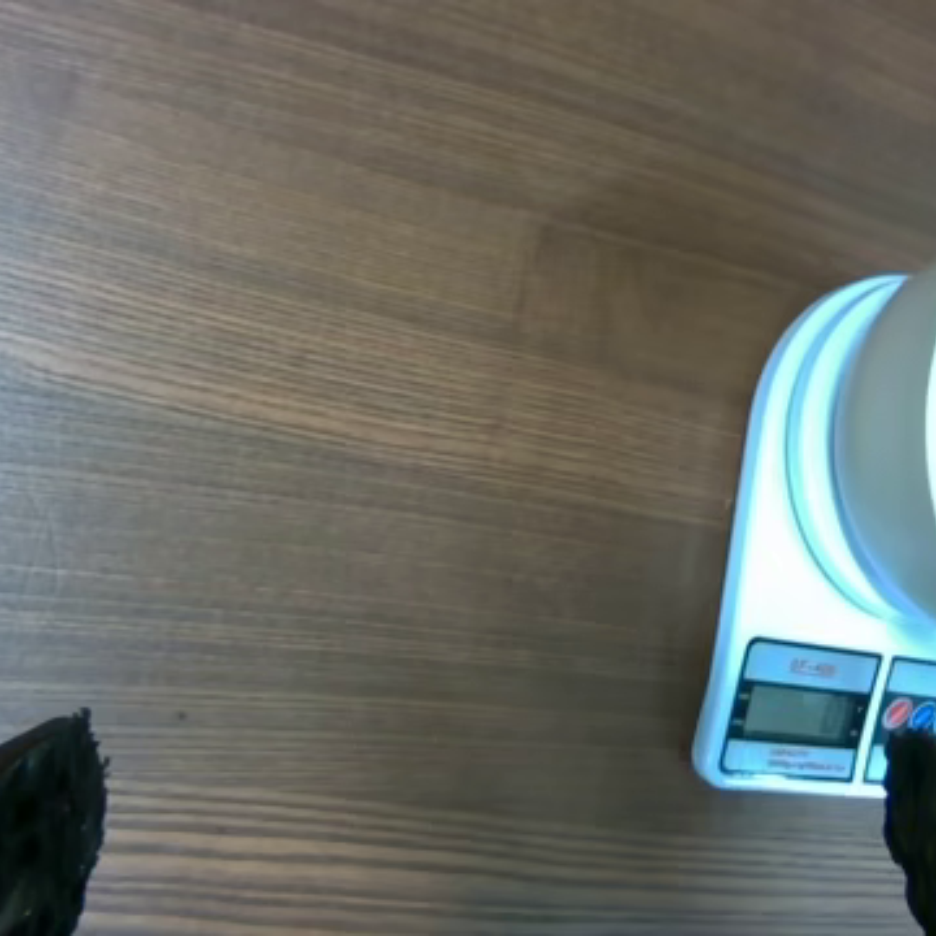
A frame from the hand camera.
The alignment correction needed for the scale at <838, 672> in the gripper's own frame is 13.1 cm to the right and 14.9 cm down.
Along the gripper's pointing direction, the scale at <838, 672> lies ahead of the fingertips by 19.7 cm.
